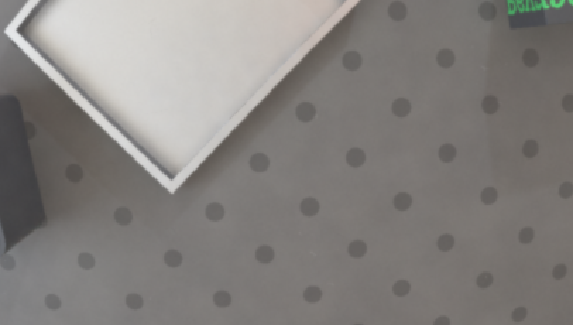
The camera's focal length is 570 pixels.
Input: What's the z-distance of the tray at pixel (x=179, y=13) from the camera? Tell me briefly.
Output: Looks like 33.4 centimetres.
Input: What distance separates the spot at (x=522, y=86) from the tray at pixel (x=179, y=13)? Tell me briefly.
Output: ~22.4 centimetres
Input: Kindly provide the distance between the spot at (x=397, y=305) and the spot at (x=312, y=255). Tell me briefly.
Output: About 7.0 centimetres apart.
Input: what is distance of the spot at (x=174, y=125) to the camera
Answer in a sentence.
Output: It's 34.6 centimetres away.
